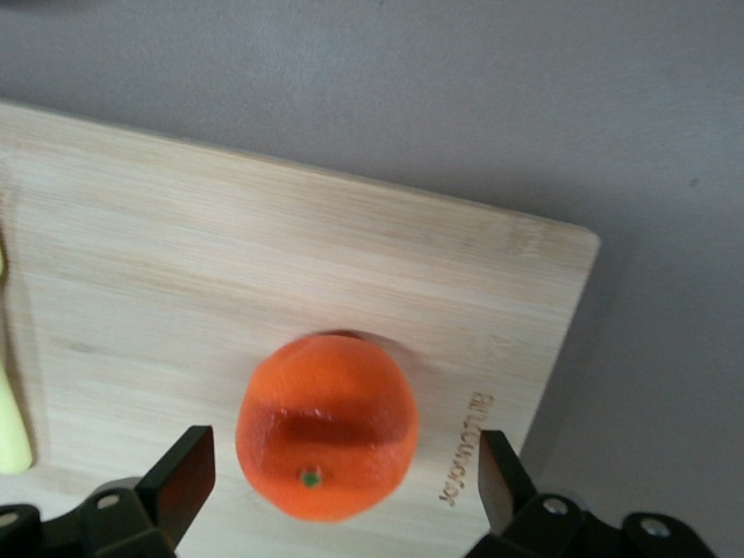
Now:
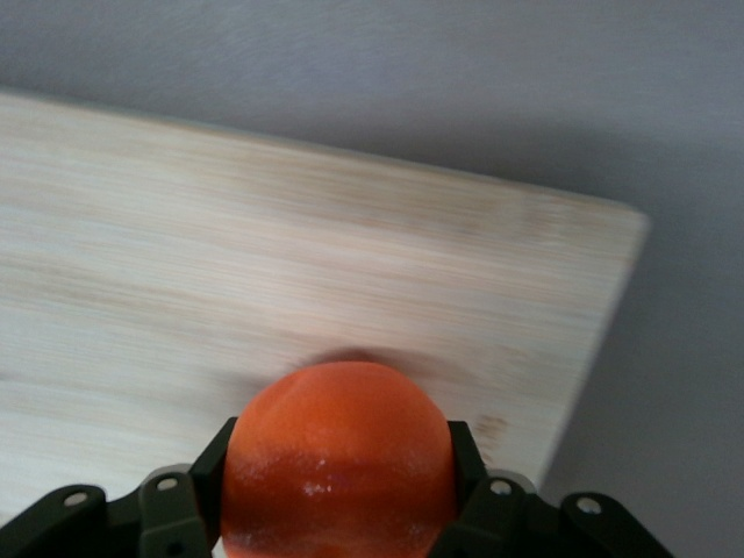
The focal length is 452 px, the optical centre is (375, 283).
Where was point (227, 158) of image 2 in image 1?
[290, 183]
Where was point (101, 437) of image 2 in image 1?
[163, 404]
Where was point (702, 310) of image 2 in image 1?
[647, 313]
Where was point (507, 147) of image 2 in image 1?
[498, 182]
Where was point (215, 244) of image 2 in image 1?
[274, 247]
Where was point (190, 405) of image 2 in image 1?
[240, 377]
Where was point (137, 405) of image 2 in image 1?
[197, 377]
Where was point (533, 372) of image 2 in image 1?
[515, 356]
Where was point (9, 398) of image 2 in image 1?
[92, 368]
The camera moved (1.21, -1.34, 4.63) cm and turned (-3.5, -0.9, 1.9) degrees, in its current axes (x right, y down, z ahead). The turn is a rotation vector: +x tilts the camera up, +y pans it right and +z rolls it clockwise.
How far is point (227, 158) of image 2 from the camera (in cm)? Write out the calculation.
Same point in image 1: (290, 183)
Lens distortion: small
Without the rotation = (290, 183) rotated by (3.5, 0.9, -1.9) degrees = (292, 157)
Parallax in x = 292 - 227 = 65 px
Pixels from centre = 292 - 375 = -83 px
Depth = (focal length * move right - pixels from centre * move ahead) / parallax = (452 * 1.21 - (-83) * 4.63) / 65 = (546.92 - (-384.29)) / 65 = 931.21 / 65 = 14.3 cm
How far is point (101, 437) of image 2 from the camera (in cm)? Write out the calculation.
Same point in image 1: (163, 404)
Lens distortion: small
Without the rotation = (163, 404) rotated by (3.5, 0.9, -1.9) degrees = (178, 381)
Parallax in x = 178 - 101 = 77 px
Pixels from centre = 178 - 375 = -197 px
Depth = (focal length * move right - pixels from centre * move ahead) / parallax = (452 * 1.21 - (-197) * 4.63) / 77 = (546.92 - (-912.11)) / 77 = 1459.03 / 77 = 18.9 cm
